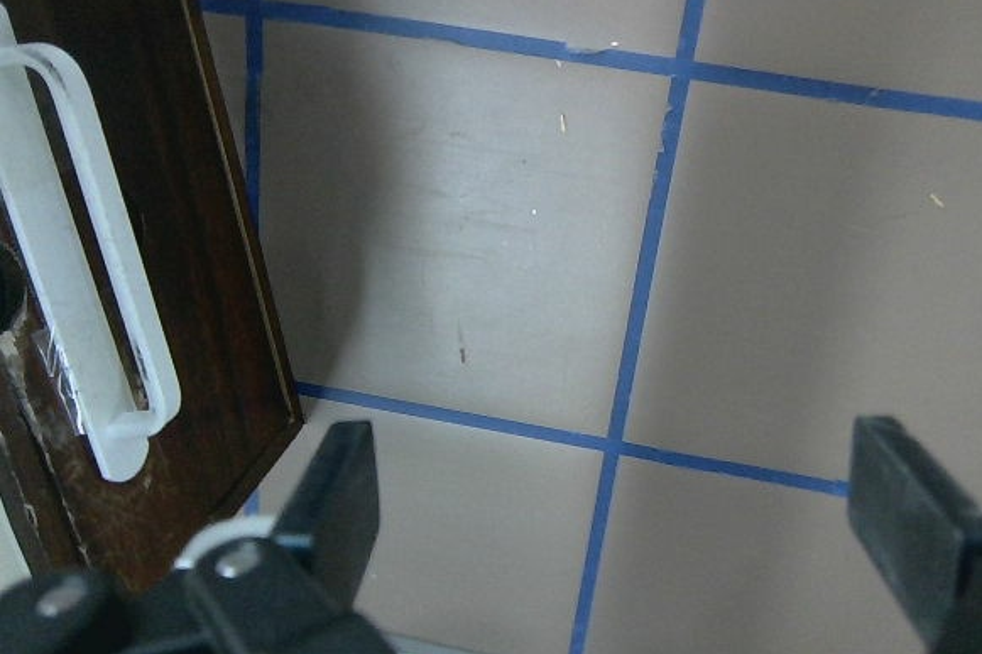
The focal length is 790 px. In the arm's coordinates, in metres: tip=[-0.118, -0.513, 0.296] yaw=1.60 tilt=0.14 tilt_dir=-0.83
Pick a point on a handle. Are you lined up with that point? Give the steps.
Handle: pixel (85, 350)
Going straight down, the gripper lands at: (642, 163)
Gap right in the image ≈ -0.223 m
Gap up in the image ≈ -0.047 m
Image right, in the arm's axes = (cos(yaw), sin(yaw)) = (cos(1.60), sin(1.60)) = (-0.029, 1.000)
Image up, in the arm's axes = (-sin(yaw), cos(yaw)) = (-1.000, -0.029)
Move = gap right × image right + gap up × image up = -0.223 × (-0.029, 1.000) + (-0.047) × (-1.000, -0.029) = (0.053, -0.222) m
Target = tip + move = (-0.118, -0.513) + (0.053, -0.222) = (-0.065, -0.735) m
Distance to move = √(0.053² + (-0.222)²) = 0.228 m
Lined up (within 0.02 m)? 0.228 ≥ 0.02, so no
